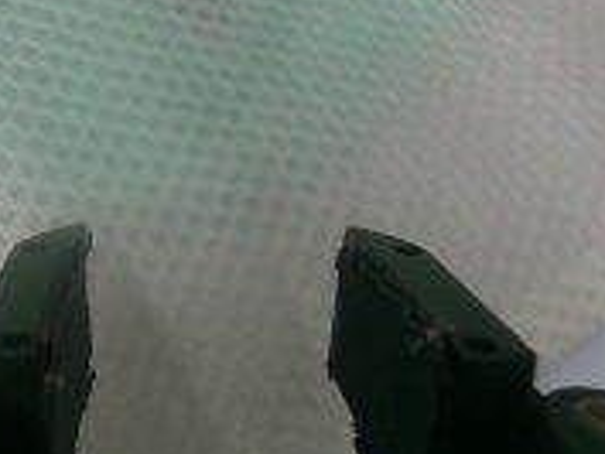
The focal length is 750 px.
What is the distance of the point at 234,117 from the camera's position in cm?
14.9

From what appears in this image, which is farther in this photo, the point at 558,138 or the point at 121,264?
the point at 558,138

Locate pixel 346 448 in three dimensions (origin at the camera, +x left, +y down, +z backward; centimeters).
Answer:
(-0.7, 3.9, -13.5)

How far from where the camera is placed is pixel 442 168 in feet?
0.520

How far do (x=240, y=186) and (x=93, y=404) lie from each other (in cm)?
5.0

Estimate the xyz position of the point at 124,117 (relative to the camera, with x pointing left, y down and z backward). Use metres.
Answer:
(0.035, -0.022, -0.143)

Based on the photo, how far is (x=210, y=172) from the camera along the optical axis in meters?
0.144

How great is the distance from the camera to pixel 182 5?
0.508ft

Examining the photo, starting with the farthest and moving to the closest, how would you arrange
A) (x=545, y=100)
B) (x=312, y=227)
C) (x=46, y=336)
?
(x=545, y=100) → (x=312, y=227) → (x=46, y=336)

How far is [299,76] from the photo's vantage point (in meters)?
0.157

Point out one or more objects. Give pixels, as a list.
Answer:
- mesh bag [210,336]

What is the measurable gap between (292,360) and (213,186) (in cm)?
3.6

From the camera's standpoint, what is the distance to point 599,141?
0.550 feet

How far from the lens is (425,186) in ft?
0.513

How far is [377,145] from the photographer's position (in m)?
0.157

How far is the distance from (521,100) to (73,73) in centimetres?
9.3

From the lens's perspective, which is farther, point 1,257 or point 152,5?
point 152,5

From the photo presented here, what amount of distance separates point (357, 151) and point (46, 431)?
0.324 feet
